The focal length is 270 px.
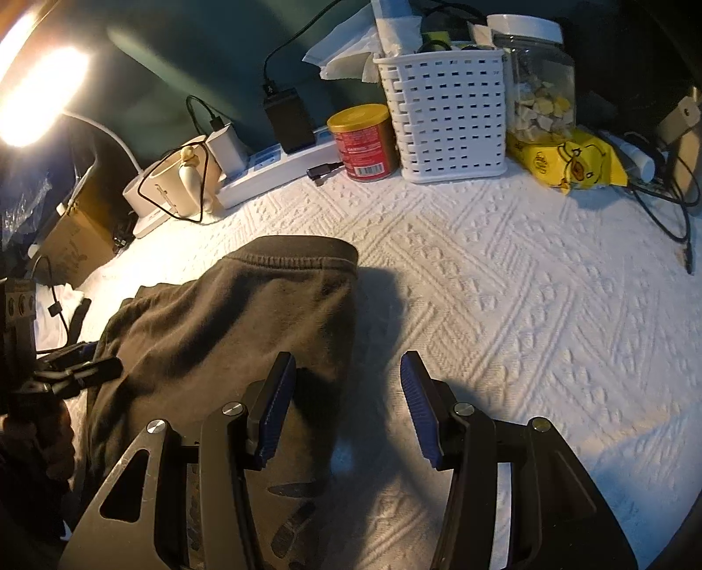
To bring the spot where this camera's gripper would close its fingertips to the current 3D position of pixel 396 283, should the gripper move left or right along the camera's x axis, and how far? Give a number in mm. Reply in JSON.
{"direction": "right", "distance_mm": 29}

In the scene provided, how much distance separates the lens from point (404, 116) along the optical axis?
0.169 meters

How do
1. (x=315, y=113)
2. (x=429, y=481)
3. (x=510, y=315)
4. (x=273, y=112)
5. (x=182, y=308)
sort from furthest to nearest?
1. (x=315, y=113)
2. (x=273, y=112)
3. (x=182, y=308)
4. (x=510, y=315)
5. (x=429, y=481)

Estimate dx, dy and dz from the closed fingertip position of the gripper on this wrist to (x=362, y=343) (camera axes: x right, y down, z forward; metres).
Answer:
(0.007, -0.004, 0.020)

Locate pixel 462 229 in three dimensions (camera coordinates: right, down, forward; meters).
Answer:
(0.080, -0.039, 0.175)

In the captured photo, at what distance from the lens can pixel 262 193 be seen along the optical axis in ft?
0.930

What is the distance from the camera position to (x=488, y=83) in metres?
0.132

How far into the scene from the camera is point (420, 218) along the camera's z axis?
0.193 metres

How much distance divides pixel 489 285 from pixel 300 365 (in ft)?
0.376

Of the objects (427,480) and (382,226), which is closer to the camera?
(427,480)

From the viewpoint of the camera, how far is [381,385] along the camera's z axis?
13.2 cm

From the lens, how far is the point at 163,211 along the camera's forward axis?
0.306 m

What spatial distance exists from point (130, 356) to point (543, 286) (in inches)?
12.06

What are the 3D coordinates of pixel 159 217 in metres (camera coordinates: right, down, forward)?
(-0.284, -0.102, 0.325)

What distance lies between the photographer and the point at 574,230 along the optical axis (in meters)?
0.144

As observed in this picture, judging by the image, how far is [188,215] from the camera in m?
0.309

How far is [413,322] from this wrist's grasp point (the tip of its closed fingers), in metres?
0.043

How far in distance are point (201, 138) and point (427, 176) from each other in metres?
0.292

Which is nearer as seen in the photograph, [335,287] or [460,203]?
[335,287]

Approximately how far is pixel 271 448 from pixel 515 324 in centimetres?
13.2

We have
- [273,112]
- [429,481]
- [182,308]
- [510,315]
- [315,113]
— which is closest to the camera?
[429,481]

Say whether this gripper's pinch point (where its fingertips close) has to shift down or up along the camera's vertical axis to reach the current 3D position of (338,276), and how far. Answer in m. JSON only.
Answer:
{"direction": "up", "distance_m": 0.041}

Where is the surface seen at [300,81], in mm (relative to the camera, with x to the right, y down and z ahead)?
(-50, -211, 219)

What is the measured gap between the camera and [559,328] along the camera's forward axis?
0.116 m

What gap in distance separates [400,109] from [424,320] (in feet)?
0.494

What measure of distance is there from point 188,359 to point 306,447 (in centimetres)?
10.0
